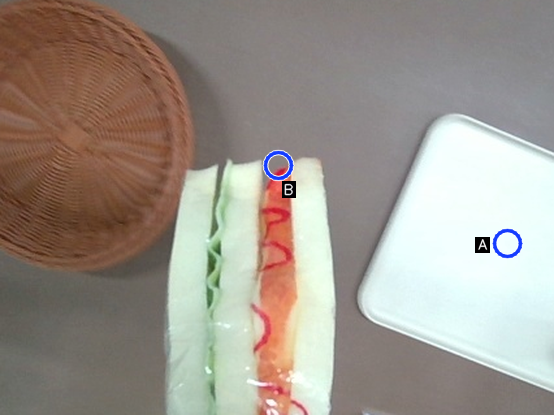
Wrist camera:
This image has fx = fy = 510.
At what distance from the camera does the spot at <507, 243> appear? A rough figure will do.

579 mm

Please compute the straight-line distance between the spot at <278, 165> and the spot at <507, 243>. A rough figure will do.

287 mm

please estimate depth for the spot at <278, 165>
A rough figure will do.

599 mm

